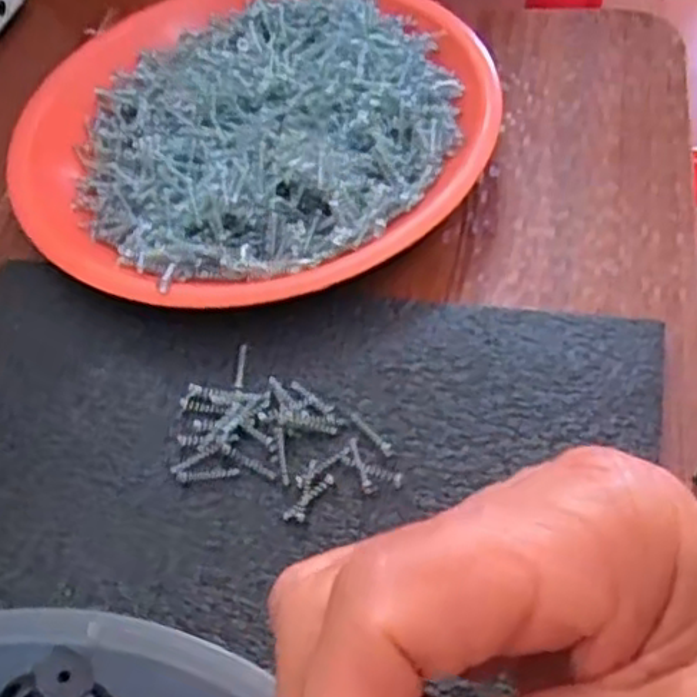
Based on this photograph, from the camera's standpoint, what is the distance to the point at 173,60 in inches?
15.50

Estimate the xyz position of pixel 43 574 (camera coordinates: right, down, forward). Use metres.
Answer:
(-0.093, 0.069, 0.271)

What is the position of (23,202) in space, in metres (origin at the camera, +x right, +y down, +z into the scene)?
(-0.124, -0.056, 0.340)

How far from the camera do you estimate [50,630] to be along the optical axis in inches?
8.80

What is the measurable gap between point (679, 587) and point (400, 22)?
306mm

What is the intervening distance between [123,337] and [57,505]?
0.067 m

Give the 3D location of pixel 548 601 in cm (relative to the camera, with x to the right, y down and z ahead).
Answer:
(3.0, 3.8, 13.2)

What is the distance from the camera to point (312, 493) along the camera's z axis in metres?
0.273

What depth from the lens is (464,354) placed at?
11.75 inches

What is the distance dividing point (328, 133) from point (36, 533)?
0.599 ft

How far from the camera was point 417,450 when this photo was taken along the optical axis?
0.910ft

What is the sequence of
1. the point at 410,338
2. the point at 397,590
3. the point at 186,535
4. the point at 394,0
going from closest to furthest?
the point at 397,590 < the point at 186,535 < the point at 410,338 < the point at 394,0

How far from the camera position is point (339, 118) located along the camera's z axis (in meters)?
0.353

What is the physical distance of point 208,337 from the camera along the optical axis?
31.6cm

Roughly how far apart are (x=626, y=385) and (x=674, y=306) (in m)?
0.052

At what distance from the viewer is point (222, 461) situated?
28.3 cm

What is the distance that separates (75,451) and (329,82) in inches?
6.98

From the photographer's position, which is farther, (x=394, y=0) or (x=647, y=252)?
(x=394, y=0)

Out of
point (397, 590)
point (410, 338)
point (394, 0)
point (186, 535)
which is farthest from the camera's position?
point (394, 0)

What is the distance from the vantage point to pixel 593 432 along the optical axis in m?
0.274

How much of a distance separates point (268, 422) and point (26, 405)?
0.293 ft

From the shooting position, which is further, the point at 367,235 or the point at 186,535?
the point at 367,235

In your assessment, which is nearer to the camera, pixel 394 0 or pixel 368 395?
pixel 368 395
